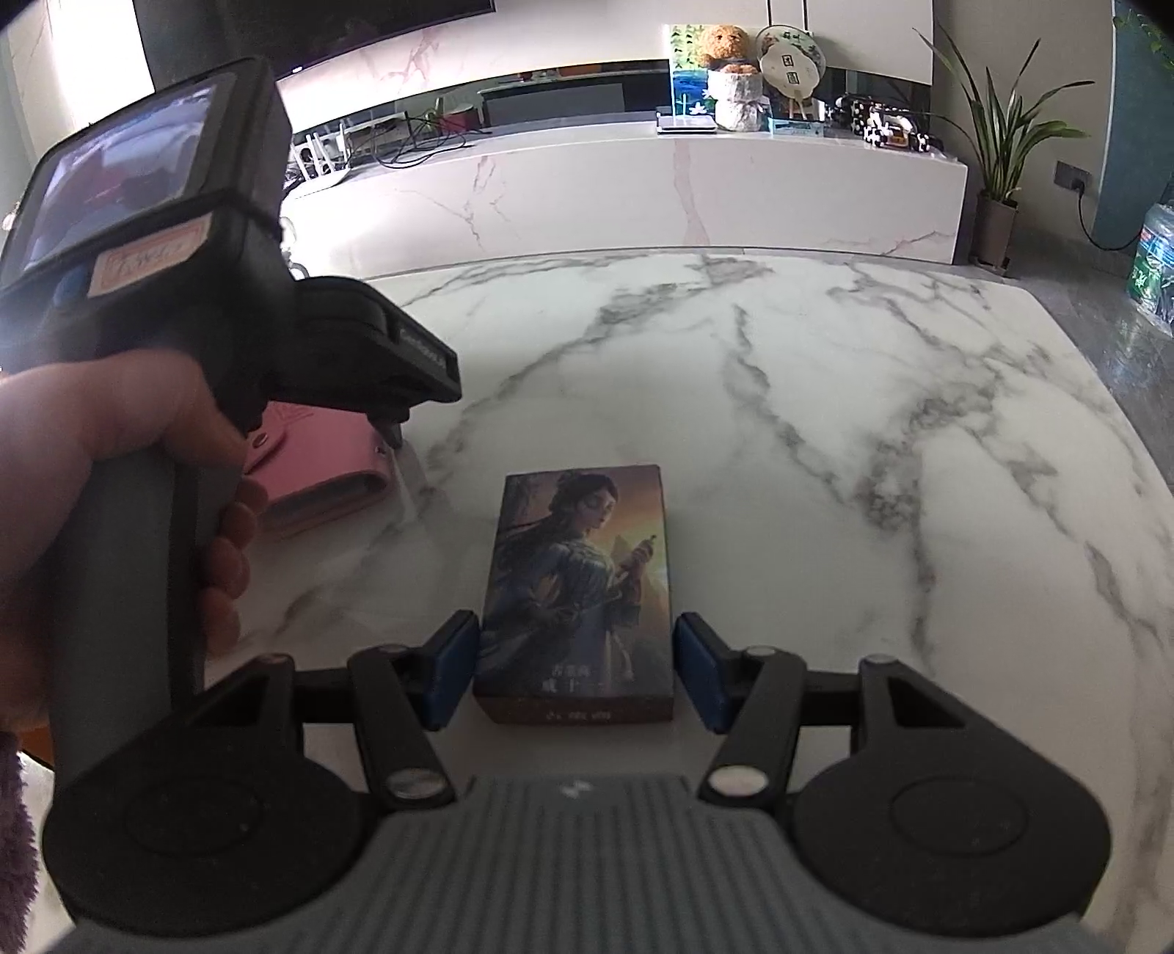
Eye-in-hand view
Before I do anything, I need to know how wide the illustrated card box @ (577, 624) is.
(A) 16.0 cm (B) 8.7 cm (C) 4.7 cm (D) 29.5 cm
(C) 4.7 cm
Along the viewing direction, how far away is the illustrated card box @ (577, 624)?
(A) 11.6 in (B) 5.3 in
(B) 5.3 in
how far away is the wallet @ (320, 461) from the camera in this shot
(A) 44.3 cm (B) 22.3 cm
(B) 22.3 cm
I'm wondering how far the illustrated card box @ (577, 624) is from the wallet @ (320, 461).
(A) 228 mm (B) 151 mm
(B) 151 mm
